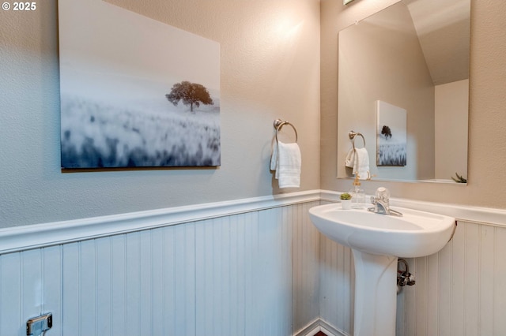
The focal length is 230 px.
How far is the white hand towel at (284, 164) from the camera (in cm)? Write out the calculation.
Edges: (281, 141), (281, 188)
Physical span ≈ 27.2 cm
Span in pixels = 188 - 141 = 47 px
Distance from the camera = focal length * physical span / span in pixels = 230 * 27.2 / 47 = 133.1 cm
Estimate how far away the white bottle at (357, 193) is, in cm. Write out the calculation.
Edges: (357, 174), (357, 208)
Physical span ≈ 20.1 cm
Span in pixels = 208 - 174 = 34 px
Distance from the camera = focal length * physical span / span in pixels = 230 * 20.1 / 34 = 136.0 cm
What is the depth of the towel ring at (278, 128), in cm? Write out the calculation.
Edges: (275, 130), (296, 130)
Physical span ≈ 12.8 cm
Span in pixels = 296 - 275 = 21 px
Distance from the camera = focal length * physical span / span in pixels = 230 * 12.8 / 21 = 140.2 cm
